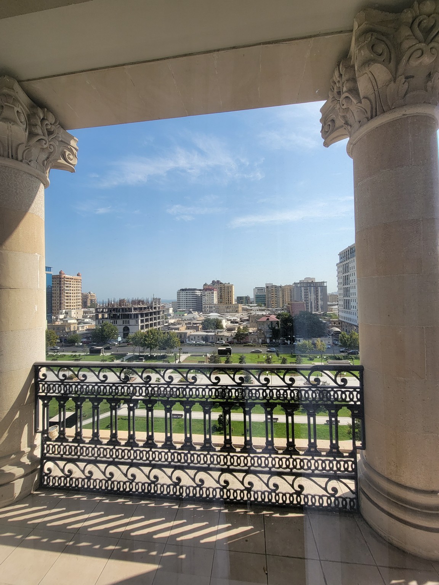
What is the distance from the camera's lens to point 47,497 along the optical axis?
2141mm

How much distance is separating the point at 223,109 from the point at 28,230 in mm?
2346

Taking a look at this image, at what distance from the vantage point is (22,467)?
213cm

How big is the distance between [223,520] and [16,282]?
273 cm

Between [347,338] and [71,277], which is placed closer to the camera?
[347,338]

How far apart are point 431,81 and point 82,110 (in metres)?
3.11

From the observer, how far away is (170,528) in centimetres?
181

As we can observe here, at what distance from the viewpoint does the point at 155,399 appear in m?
2.13

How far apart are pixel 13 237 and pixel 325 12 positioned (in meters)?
3.16

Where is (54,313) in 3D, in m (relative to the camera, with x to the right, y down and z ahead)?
(-2.42, 0.31, 3.43)

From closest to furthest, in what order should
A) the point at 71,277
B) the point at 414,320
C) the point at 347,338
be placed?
the point at 414,320 < the point at 347,338 < the point at 71,277

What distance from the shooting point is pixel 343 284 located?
8.79 feet

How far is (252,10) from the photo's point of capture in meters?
1.71

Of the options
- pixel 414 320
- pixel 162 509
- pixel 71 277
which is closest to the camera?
pixel 414 320

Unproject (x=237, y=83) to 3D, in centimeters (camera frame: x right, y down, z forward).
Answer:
(17, -197, 221)

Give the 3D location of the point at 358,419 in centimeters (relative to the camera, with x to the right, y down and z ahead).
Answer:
(122, 112, 207)

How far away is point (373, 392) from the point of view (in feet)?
5.95

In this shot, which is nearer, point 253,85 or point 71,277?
point 253,85

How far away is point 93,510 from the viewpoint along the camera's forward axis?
2.00m

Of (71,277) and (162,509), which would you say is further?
(71,277)

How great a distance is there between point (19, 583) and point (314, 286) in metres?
3.71

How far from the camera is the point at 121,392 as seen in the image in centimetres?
215

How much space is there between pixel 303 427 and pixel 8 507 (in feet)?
10.2
